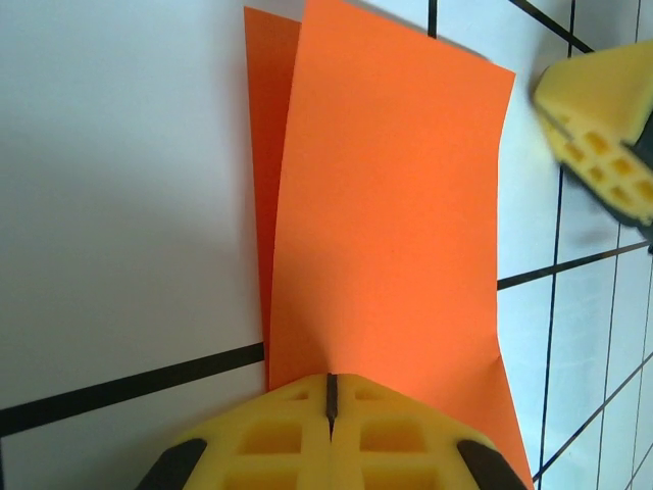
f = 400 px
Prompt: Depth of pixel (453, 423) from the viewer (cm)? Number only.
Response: 6.9

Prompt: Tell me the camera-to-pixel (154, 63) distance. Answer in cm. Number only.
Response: 6.1

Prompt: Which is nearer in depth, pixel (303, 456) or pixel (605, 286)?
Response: pixel (303, 456)

